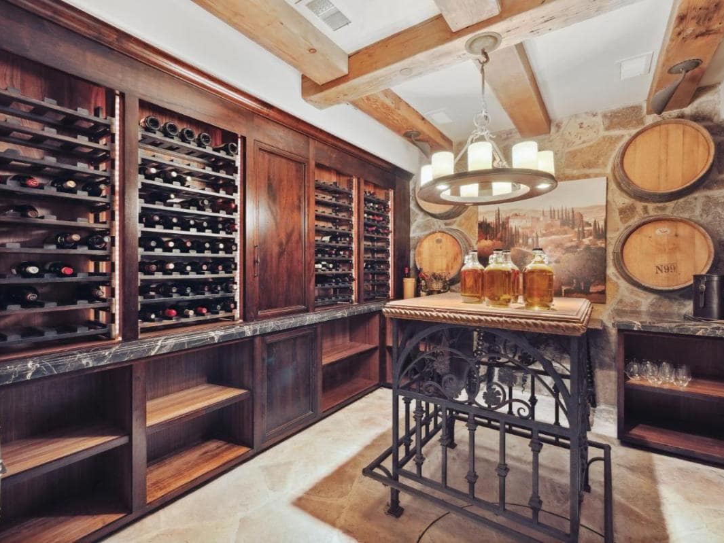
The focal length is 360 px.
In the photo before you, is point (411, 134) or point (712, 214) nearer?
point (712, 214)

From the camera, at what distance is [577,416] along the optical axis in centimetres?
154

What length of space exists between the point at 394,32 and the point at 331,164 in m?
1.29

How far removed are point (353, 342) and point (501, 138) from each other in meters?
2.98

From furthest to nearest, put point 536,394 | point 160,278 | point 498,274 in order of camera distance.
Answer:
point 536,394 > point 160,278 > point 498,274

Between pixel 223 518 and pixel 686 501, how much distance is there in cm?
270

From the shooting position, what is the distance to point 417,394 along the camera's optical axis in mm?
2008

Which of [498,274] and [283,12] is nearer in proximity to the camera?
[498,274]

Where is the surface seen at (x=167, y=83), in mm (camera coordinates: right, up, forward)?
(-1177, 1140, 2205)

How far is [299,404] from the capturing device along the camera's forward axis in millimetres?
3086

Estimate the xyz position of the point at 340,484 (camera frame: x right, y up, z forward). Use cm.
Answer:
(-14, -136, 232)

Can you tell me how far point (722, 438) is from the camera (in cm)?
279

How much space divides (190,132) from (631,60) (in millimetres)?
3303

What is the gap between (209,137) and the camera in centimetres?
242

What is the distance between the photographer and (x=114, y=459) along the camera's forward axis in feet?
6.94

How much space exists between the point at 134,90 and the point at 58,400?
5.92 ft

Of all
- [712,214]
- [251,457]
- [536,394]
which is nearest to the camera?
[251,457]

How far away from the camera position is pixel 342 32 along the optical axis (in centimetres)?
253

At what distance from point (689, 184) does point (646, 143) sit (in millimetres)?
510

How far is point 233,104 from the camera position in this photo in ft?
8.47

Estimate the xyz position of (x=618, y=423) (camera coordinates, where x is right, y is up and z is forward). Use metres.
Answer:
(2.07, -1.22, 2.91)

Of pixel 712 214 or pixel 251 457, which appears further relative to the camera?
pixel 712 214

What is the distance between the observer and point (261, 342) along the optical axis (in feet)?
8.85
